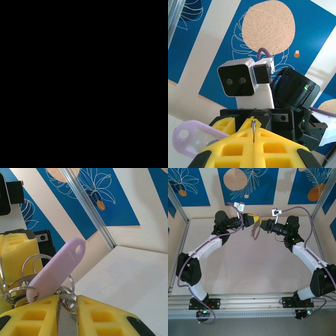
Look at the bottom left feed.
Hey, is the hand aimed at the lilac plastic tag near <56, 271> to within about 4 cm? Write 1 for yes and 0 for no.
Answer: 1
